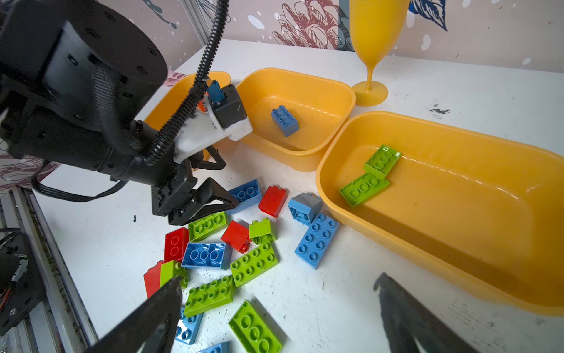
Query: If the small green brick near [357, 191] should be pushed away from the small red lego near [177, 238], do the fingers go on its right or left side in the camera image?
Result: Left.
Query: Suppose the small green brick near [357, 191] got nudged directly away from the small red lego near [177, 238]. Would it move to the left or right in the image?
Result: Right.
